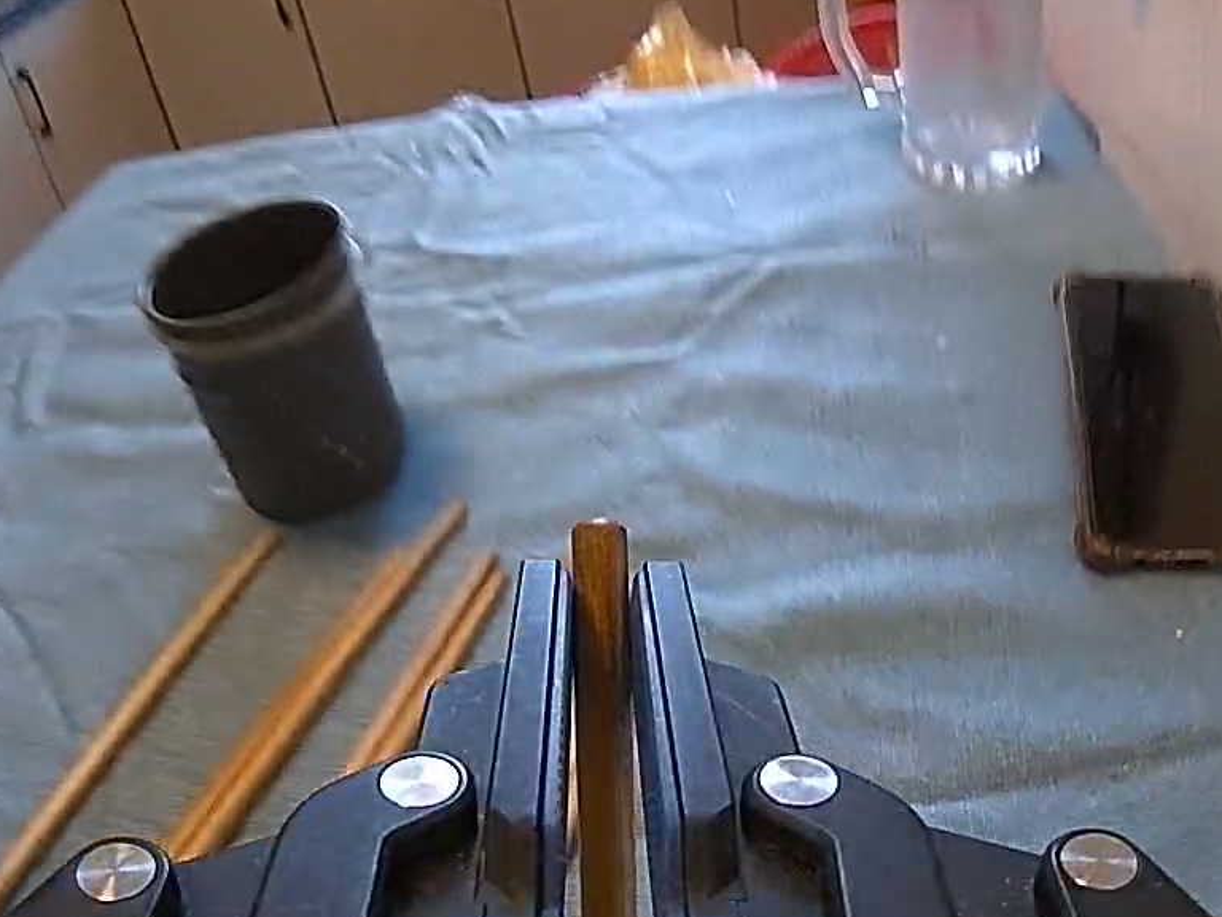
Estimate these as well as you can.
<question>Moving the cup toward the dark phone: is that a move to the left or to the right in this view?</question>
<answer>right</answer>
<question>Please say whether the cup is too wide for gripper fingers that open to 0.056 m. (yes/no)</question>
<answer>yes</answer>
